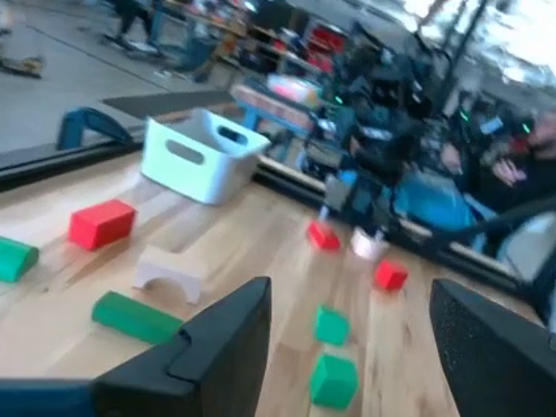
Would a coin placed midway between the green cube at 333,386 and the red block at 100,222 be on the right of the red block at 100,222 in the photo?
yes

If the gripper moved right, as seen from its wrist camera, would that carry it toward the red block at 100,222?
no

